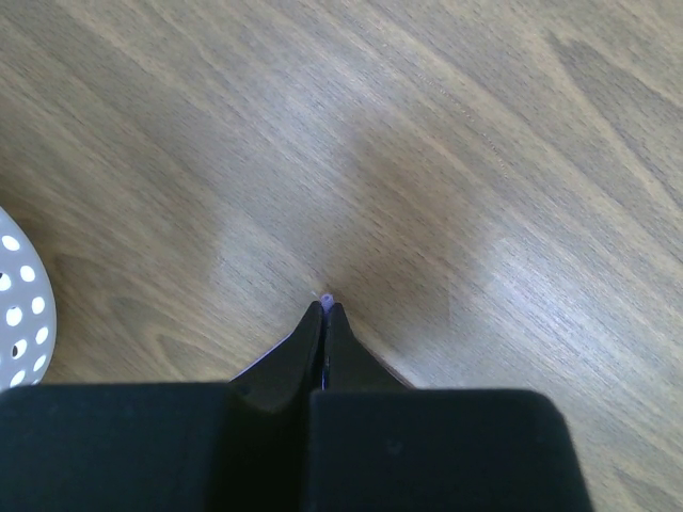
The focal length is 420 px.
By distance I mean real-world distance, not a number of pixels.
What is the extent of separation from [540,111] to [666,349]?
9.4 cm

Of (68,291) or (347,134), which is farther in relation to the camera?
(68,291)

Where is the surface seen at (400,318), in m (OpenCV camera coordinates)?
(0.020, 0.021, 0.151)

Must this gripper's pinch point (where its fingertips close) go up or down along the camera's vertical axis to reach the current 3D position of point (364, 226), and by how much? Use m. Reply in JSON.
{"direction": "up", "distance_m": 0.031}

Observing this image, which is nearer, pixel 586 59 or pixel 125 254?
pixel 586 59

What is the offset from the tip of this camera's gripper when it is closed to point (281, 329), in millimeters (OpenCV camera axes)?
(-17, 7, 7)

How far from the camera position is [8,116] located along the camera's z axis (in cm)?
14.8

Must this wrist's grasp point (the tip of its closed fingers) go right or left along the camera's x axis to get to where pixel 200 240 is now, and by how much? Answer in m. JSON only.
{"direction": "left", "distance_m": 0.046}

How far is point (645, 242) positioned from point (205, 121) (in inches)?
6.00

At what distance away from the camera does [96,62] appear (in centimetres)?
14.0

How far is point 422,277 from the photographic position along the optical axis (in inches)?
5.76

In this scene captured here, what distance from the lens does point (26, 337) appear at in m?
0.135

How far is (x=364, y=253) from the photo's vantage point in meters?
0.146

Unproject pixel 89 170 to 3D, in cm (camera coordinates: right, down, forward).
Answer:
(-9.2, -3.3, 14.9)

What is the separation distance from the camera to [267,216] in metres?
0.147

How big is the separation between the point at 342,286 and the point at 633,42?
11.8 cm

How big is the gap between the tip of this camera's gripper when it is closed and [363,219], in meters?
0.036

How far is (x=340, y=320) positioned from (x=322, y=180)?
4.9 cm

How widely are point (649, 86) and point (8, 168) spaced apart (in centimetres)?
21.9

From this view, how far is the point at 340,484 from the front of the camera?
29 millimetres

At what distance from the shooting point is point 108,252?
0.156 metres

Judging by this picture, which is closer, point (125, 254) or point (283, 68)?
point (283, 68)

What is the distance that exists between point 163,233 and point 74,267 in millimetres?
40

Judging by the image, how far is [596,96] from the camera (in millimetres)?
128

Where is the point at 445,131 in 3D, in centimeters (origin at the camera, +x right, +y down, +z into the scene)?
(3.3, -4.2, 13.5)
